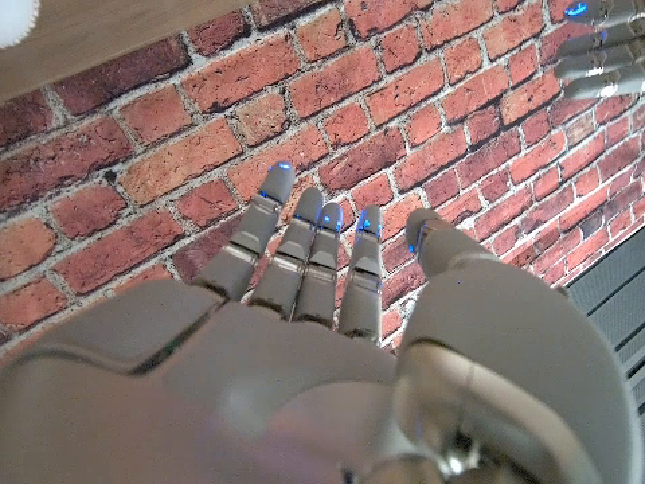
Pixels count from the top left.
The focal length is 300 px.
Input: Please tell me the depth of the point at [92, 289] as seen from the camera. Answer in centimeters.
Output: 52.8 cm
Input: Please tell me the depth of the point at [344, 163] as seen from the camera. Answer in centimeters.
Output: 58.9 cm
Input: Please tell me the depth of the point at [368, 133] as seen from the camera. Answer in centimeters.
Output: 58.9 cm
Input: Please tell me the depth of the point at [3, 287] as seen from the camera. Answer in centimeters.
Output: 49.6 cm
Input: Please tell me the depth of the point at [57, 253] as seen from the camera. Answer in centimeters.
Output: 50.5 cm
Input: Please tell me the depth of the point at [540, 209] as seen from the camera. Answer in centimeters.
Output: 74.2 cm
